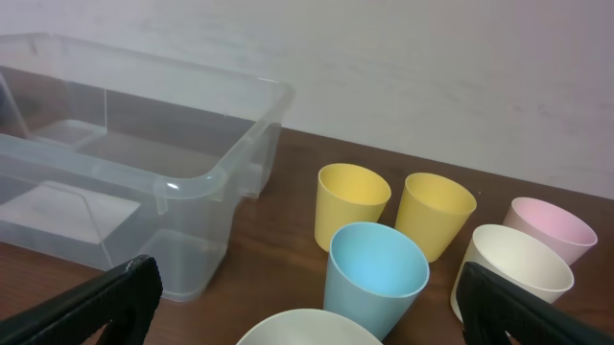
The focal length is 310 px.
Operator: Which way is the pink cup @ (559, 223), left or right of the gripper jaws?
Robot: Right
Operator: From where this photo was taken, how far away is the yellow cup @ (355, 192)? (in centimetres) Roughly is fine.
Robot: Approximately 36 cm
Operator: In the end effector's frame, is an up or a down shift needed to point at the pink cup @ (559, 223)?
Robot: Down
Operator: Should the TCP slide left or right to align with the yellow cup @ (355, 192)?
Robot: Right
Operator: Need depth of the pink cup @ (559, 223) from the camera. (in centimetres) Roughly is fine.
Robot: Approximately 34 cm
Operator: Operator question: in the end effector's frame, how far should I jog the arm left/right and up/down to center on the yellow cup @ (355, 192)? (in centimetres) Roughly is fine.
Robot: 6 cm to the right, 10 cm down
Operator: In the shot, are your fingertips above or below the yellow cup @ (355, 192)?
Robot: Below
